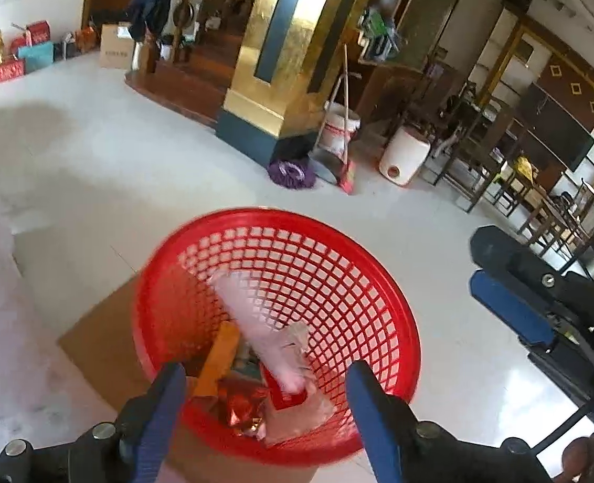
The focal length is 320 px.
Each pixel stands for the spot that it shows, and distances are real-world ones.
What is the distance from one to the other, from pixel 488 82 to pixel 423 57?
1.205 m

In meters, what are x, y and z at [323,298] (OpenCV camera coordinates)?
(0.026, 0.055, 0.312)

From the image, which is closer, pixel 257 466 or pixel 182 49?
pixel 257 466

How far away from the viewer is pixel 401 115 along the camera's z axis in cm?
285.5

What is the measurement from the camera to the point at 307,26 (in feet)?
4.444

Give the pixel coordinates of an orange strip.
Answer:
(219, 359)

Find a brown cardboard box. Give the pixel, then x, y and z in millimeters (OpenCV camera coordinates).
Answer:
[101, 338], at (-220, 105, 304)

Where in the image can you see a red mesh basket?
(277, 333)

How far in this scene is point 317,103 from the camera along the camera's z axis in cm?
183.1

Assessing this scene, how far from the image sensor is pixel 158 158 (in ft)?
5.435

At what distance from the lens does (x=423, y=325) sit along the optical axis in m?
1.404

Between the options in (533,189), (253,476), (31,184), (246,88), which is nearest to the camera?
(253,476)

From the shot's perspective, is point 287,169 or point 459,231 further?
point 459,231

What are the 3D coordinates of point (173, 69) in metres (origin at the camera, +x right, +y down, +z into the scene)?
(-0.965, -1.460, 2.255)

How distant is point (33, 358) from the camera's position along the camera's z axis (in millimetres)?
139

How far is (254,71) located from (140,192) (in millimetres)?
912

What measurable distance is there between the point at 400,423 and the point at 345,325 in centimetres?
23.1

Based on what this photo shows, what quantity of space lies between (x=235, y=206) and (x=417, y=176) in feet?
5.846

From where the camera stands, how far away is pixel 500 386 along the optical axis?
130.8 centimetres

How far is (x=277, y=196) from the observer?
1.714 metres
